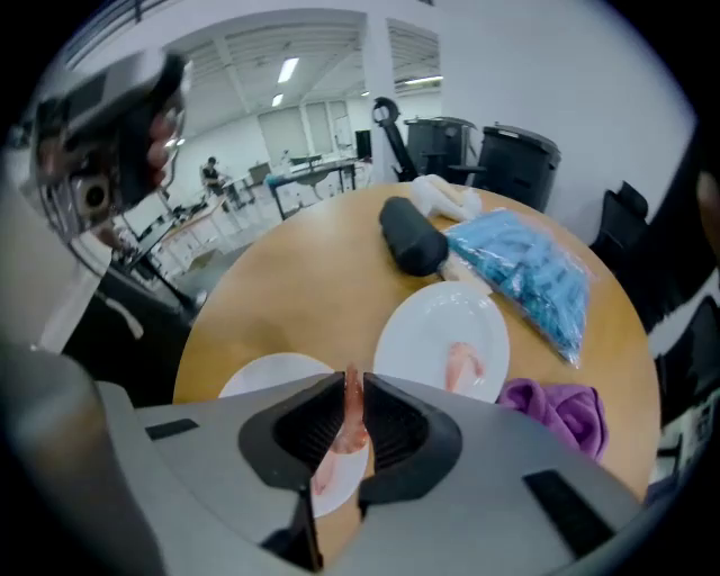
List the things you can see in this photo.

There is a round wooden table with white plates, pinkish shrimp-like pieces, a clear bag of blue items, a purple cloth and a dark cylindrical object, along with a gripper, black bins, chairs and desks in the background.

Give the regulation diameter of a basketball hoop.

A regulation basketball hoop is 18 inches (about 46 cm) in diameter.

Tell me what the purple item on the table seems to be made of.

It seems to be made of soft fabric, like a cloth or towel.

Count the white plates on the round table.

Two plates

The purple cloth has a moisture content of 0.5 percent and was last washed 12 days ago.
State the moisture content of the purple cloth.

The moisture content of the purple cloth is 0.5 percent.

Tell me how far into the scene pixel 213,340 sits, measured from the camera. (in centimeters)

18.5 centimetres

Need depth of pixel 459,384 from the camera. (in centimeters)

13.0 centimetres

